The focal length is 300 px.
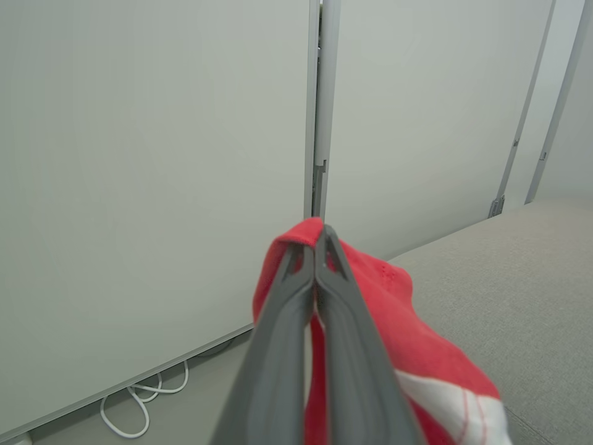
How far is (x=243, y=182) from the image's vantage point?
66.7cm

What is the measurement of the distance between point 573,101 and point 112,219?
1519 millimetres

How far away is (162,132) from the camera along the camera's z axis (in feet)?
1.79

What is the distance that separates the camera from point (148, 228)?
1.955 feet

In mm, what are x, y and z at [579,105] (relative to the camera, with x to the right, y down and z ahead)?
(1059, -438, 1006)

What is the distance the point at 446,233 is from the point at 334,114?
0.84 metres

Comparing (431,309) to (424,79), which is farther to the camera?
(424,79)

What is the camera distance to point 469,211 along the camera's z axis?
1.29m

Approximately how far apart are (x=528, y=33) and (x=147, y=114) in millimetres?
1304

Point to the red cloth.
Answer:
(396, 321)

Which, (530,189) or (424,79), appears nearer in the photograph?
(424,79)

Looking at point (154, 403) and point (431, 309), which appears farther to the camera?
point (154, 403)

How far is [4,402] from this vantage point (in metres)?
0.57

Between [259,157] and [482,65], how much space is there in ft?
2.76

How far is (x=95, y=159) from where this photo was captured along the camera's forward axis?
0.51 metres

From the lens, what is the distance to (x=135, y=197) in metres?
0.56

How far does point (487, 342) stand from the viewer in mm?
415

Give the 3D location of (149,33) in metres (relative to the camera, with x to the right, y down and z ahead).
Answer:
(-0.231, -0.298, 0.477)
